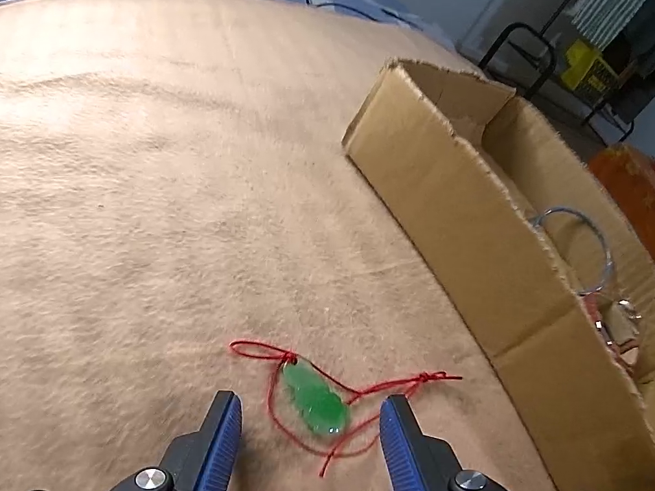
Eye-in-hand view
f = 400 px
From the camera's view, to reach the cardboard box near <459, 157>, which way must the green jade pendant travel horizontally?
1: left 2: right
2: right
In the image, is the cardboard box near <459, 157> up or down from the green jade pendant?
1: down 2: up
2: up
